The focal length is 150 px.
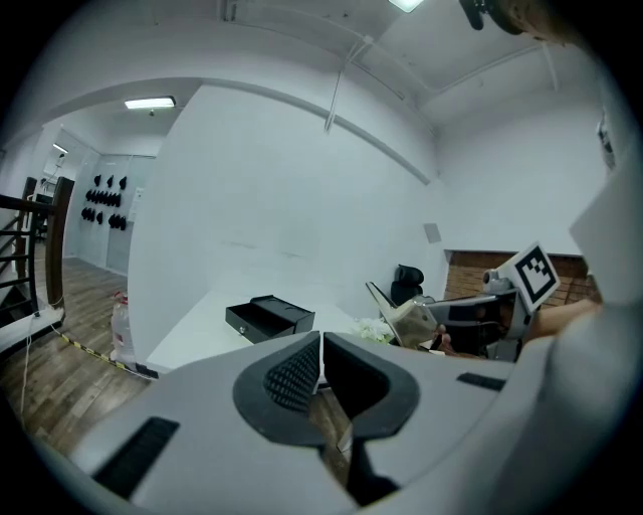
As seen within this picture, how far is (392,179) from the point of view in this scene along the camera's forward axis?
122.0 centimetres

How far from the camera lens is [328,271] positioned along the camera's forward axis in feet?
3.334

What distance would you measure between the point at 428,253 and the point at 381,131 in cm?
132.9

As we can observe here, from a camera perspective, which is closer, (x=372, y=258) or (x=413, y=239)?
(x=372, y=258)

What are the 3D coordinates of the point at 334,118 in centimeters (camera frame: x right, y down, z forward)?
(9.4, -107.7, 92.8)

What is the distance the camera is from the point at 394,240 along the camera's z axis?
125.1 centimetres

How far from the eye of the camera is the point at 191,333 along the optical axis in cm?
35.7

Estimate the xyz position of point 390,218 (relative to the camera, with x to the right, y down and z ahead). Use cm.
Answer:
(58.9, -33.2, 122.0)

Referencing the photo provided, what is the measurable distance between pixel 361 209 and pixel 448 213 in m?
1.096

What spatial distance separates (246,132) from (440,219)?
1904mm

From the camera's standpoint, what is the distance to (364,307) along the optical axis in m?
1.158

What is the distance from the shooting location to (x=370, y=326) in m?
0.562

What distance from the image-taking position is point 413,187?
1.344 m

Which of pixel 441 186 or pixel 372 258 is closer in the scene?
pixel 372 258

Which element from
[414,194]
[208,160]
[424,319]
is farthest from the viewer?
[414,194]

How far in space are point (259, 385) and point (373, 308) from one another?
129.6 centimetres

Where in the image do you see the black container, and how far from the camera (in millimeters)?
(268,316), 548 millimeters

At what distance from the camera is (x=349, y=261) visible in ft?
3.531
